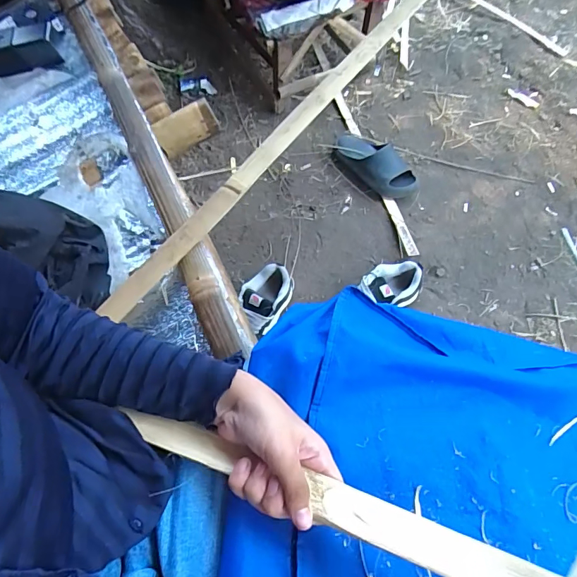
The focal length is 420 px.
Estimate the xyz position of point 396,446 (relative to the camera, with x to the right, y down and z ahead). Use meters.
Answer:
(0.100, 0.148, 0.380)

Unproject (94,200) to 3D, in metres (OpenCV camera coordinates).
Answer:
(-0.308, -0.138, 0.711)

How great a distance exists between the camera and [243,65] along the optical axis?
5.061 feet

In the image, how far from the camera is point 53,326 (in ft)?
1.222

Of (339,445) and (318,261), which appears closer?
(339,445)

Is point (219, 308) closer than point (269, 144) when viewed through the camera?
Yes

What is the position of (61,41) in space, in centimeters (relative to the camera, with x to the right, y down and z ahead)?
(-45.0, -49.0, 90.4)

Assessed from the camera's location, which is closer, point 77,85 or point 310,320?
point 310,320

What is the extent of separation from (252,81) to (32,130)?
0.898 metres

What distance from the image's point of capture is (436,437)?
1.285ft

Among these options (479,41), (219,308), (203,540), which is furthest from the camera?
(479,41)

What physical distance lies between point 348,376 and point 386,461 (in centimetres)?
8.4

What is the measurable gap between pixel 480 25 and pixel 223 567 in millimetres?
1861

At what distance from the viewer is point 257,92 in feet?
4.959

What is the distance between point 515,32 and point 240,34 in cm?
98.3

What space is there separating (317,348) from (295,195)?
96.8 centimetres

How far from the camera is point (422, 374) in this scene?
0.399m

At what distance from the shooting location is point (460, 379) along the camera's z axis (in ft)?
1.336

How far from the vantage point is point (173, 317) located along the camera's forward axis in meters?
0.594

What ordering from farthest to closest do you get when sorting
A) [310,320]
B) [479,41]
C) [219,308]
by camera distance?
[479,41] > [219,308] > [310,320]

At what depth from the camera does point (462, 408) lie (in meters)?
0.402

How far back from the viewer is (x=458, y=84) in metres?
1.422

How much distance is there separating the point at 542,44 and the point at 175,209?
5.100 feet
